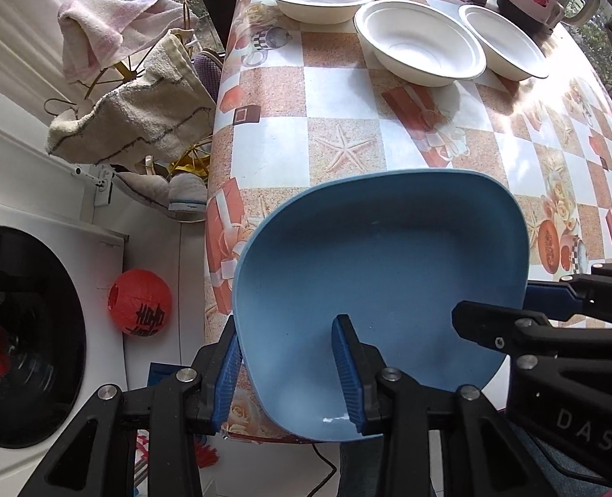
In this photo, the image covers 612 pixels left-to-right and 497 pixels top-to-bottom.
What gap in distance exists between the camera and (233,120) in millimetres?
217

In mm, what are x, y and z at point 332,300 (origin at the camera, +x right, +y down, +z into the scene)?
(13, 25, 128)

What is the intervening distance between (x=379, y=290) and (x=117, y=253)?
2.727 ft

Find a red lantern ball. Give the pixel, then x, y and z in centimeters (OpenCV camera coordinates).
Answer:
(140, 303), at (-41.1, 13.6, 58.3)

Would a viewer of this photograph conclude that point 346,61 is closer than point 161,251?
Yes

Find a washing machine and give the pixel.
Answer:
(5, 329)

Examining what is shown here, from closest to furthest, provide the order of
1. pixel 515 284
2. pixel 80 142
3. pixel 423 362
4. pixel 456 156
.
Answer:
pixel 515 284 < pixel 423 362 < pixel 456 156 < pixel 80 142

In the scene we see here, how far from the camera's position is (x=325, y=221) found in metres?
0.115

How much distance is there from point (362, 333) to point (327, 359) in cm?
2.2

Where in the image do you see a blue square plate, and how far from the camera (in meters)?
[383, 275], 0.129 meters

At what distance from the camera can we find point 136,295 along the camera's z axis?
0.584 metres

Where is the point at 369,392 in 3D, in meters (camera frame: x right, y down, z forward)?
(0.019, 0.041, 0.070)

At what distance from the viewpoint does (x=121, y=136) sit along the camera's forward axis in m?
0.318

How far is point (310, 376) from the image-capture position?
12.7 centimetres

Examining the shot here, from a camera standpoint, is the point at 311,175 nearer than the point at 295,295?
No

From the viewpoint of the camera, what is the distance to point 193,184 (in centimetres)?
53.0

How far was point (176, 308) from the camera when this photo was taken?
0.727 metres

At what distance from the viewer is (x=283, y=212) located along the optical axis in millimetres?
98

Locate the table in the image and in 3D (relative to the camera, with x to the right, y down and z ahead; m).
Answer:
[338, 98], at (0.031, -0.134, 0.218)

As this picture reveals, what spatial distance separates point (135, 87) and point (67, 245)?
472 mm

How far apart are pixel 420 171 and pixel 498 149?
19.6cm
